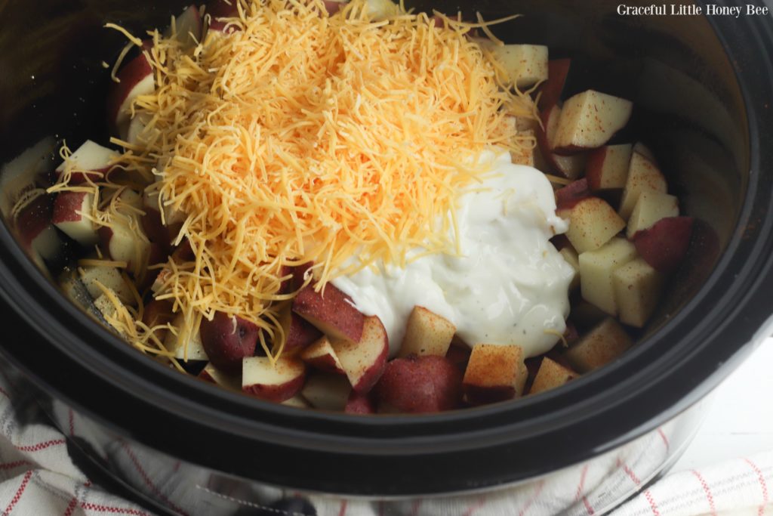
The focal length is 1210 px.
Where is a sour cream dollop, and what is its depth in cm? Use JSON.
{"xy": [486, 267], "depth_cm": 45.0}
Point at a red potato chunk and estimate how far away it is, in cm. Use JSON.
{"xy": [419, 385], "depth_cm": 41.4}
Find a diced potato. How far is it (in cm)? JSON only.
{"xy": [603, 272], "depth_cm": 44.7}
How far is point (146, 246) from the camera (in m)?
0.46
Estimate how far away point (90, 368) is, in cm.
35.7
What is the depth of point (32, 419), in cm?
42.9
